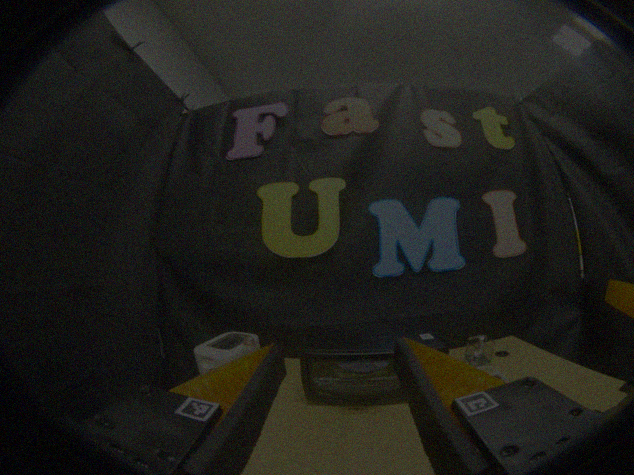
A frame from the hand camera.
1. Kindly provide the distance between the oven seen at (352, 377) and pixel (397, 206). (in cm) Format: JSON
{"result_cm": 69.1}
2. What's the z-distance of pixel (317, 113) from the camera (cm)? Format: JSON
{"result_cm": 102.6}
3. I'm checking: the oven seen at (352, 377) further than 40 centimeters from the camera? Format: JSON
{"result": true}
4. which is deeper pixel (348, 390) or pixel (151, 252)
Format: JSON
{"result": "pixel (151, 252)"}
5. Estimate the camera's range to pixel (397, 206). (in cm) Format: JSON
{"result_cm": 89.4}
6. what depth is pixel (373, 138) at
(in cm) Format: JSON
{"result_cm": 96.5}
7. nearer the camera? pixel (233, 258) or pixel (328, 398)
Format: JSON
{"result": "pixel (328, 398)"}
